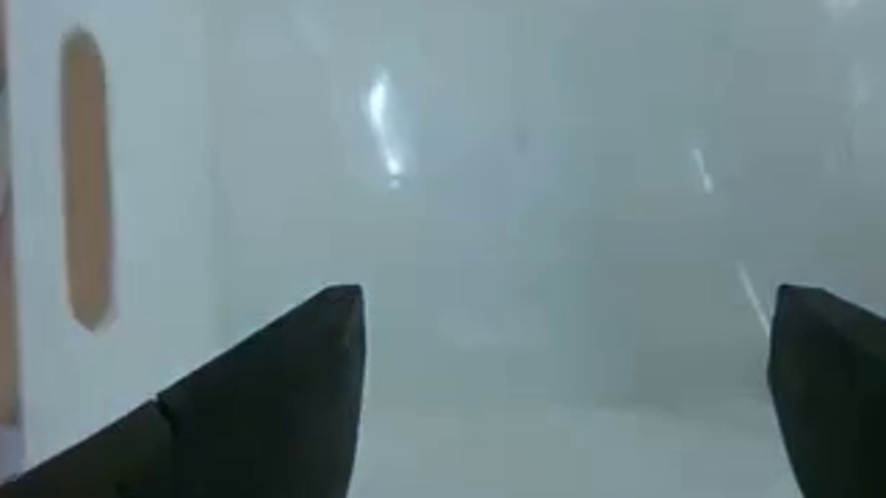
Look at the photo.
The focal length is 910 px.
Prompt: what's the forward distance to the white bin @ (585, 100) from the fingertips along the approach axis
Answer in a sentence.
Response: Looking down the gripper's axis, the fingertips are behind the white bin @ (585, 100) by 12.8cm.

